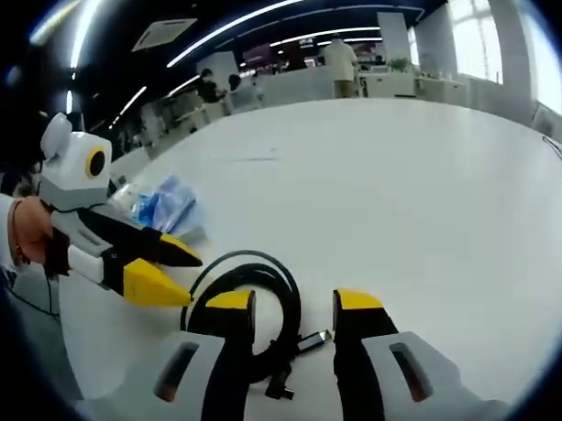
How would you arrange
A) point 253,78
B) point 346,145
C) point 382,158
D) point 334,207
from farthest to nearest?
1. point 253,78
2. point 346,145
3. point 382,158
4. point 334,207

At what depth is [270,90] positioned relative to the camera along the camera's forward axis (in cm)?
103.3

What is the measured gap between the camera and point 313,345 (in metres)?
0.108

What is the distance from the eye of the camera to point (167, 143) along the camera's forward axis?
4418 mm

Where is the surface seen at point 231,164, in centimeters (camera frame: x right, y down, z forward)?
(-10.7, -9.9, 40.1)

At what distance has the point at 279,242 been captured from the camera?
199 mm

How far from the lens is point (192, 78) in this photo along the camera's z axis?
4051 millimetres

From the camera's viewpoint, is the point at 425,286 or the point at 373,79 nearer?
the point at 425,286

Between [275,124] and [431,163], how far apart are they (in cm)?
47.1

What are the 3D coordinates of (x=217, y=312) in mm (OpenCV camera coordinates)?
(-31, 49, 81)

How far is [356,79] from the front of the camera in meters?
2.086

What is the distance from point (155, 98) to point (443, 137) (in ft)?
19.817

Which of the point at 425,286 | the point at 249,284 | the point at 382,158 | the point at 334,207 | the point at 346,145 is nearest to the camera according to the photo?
the point at 425,286

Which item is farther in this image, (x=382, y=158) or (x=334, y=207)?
(x=382, y=158)

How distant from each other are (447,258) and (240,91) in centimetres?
327.7

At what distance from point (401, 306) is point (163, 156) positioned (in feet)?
3.135

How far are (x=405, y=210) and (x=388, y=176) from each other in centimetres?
7.3

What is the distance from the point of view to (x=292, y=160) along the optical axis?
33.7cm

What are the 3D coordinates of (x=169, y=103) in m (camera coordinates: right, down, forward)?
(-3.176, -2.944, 4.168)

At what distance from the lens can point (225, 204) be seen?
282mm

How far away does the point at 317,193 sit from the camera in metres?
0.247

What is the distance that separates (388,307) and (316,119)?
52.4cm

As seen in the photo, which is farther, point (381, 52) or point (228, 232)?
point (381, 52)
